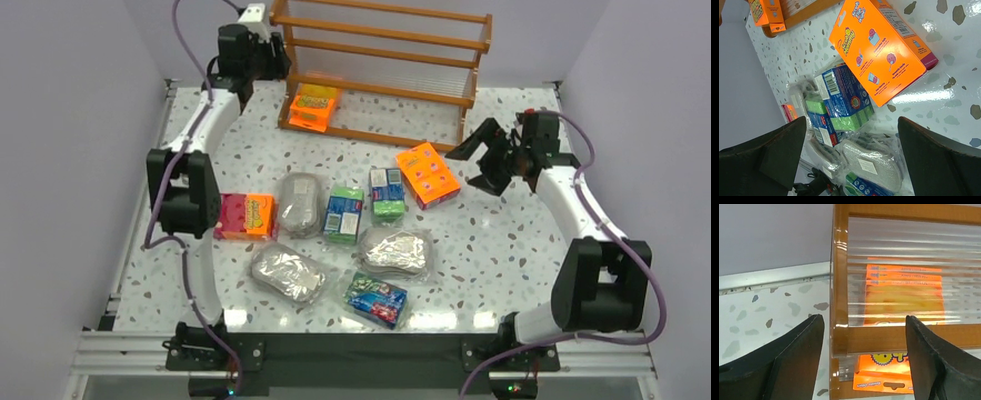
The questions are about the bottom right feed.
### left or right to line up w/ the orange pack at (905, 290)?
right

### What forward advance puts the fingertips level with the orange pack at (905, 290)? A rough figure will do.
approximately 0.11 meters

